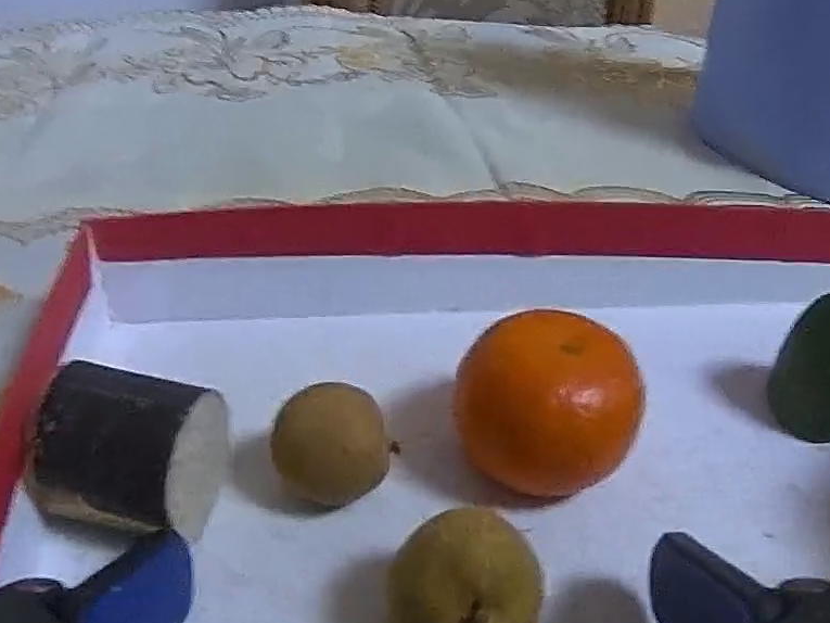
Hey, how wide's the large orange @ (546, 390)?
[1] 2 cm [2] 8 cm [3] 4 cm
3
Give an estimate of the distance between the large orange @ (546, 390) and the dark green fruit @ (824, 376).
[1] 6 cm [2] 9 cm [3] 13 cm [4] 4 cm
2
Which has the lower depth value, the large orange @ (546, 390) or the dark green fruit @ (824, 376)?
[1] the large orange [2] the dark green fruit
1
